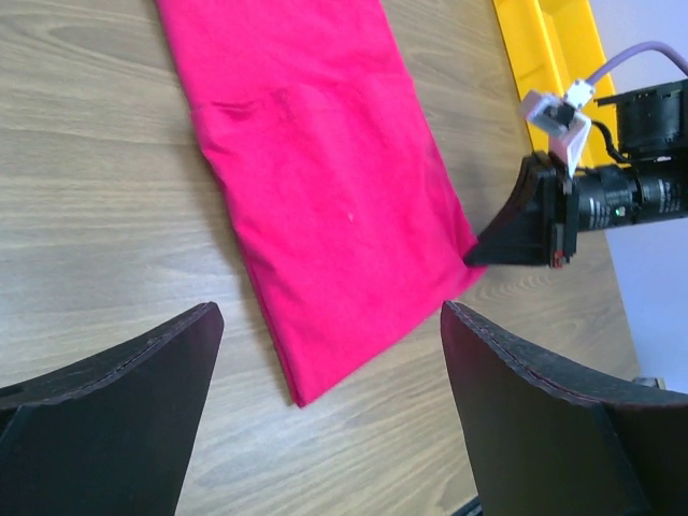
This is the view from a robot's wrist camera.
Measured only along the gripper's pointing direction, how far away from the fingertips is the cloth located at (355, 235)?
~15.4 cm.
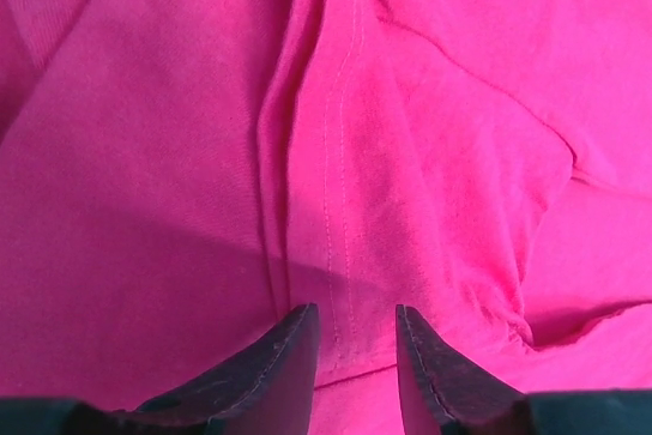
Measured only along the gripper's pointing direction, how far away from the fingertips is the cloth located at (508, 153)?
~7.7 cm.
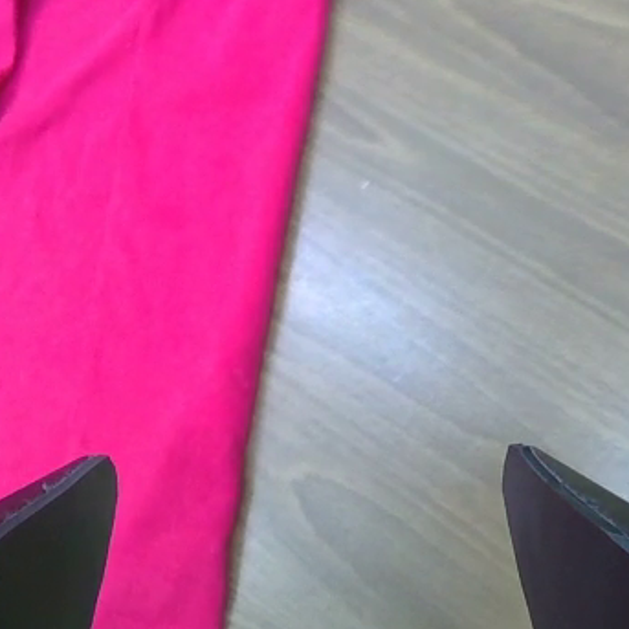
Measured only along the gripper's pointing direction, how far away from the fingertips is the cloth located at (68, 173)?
~22.4 cm.
